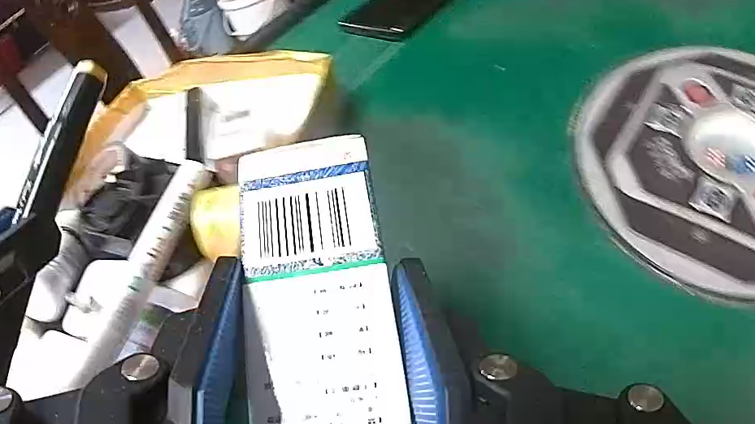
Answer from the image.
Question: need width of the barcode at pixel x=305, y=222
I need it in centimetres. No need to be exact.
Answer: ~2cm.

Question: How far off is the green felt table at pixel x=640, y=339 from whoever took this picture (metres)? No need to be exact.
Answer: ~0.16m.

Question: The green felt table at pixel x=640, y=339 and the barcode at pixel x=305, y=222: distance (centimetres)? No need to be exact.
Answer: ~15cm.

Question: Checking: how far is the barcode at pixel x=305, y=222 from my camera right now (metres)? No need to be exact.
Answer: ~0.12m.

